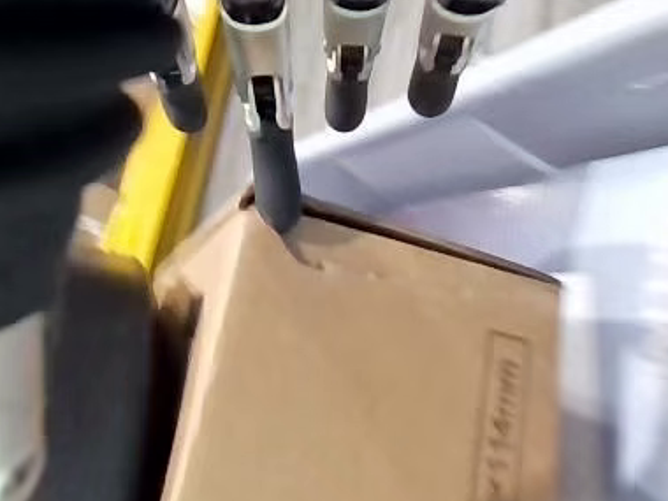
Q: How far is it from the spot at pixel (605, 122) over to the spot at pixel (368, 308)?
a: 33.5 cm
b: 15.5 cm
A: b: 15.5 cm
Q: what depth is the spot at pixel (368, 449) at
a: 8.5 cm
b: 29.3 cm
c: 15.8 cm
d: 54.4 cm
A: c: 15.8 cm
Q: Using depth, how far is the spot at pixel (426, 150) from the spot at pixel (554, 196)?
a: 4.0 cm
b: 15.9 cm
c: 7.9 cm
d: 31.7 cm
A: c: 7.9 cm
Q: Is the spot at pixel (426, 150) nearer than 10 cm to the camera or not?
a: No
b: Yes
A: a: No
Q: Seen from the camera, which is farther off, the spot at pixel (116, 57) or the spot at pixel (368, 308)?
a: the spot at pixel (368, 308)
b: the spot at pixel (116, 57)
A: a: the spot at pixel (368, 308)
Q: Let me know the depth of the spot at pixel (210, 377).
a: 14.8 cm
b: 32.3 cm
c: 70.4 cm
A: a: 14.8 cm
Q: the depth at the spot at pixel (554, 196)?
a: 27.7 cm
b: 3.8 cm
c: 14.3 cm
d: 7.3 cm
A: a: 27.7 cm
